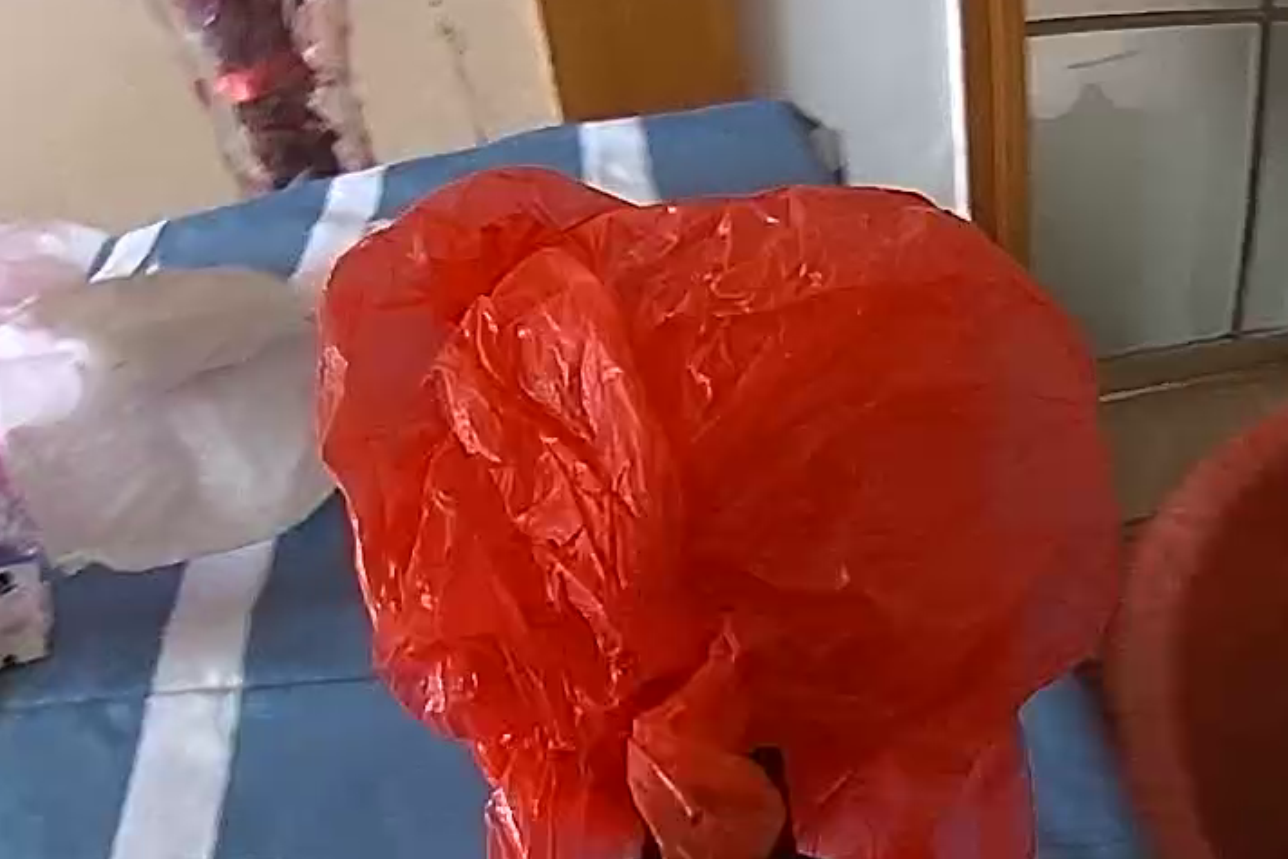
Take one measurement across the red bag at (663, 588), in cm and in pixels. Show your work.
True span ≈ 8.9 cm
Endpoints: (364, 588), (1115, 588)
Apparent span = 1115 − 364 = 751 px
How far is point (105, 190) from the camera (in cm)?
88.3
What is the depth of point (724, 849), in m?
0.10
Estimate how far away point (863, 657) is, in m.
0.11
